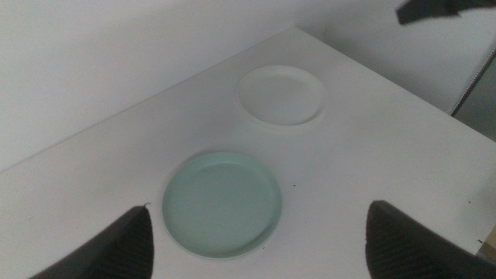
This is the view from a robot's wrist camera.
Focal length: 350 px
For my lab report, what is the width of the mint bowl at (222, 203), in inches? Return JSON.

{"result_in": 7.4}

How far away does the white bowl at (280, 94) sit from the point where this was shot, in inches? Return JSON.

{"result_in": 28.9}

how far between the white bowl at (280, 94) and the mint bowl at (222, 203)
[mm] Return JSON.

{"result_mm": 284}

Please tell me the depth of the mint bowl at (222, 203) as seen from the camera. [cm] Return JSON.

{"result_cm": 56.0}

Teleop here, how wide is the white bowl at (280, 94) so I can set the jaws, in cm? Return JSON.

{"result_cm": 18.2}

